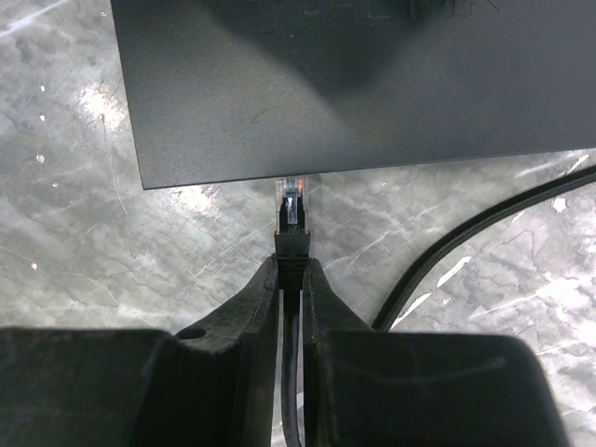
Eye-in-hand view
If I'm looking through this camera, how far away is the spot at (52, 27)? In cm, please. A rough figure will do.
roughly 13 centimetres
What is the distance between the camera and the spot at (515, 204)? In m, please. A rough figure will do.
roughly 0.15 metres
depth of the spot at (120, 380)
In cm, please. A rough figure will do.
roughly 3 centimetres
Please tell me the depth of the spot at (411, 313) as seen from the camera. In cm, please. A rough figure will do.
roughly 16 centimetres
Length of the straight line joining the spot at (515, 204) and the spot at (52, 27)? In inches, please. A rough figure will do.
roughly 7 inches
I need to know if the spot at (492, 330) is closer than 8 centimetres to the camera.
no
